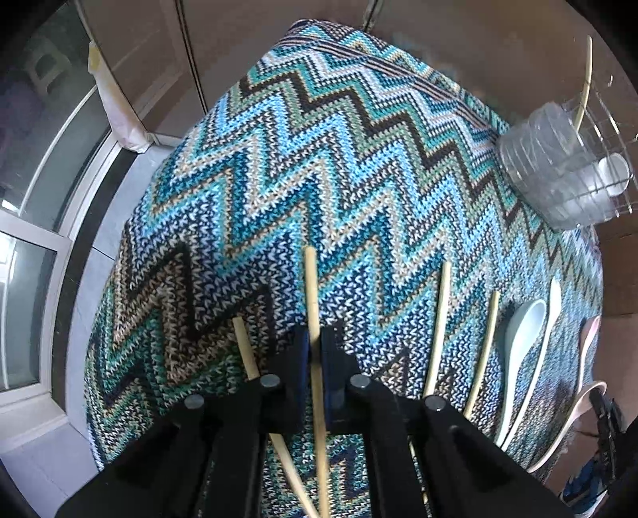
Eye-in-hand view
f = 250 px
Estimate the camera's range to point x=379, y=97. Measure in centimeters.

The depth is 14.9 cm.

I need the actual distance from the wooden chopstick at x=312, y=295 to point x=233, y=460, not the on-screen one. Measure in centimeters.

About 8.5 cm apart.

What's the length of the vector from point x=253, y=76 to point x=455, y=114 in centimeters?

Approximately 17.5 cm.

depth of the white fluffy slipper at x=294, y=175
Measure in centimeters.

I can't spot any white fluffy slipper.

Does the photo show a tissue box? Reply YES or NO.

NO

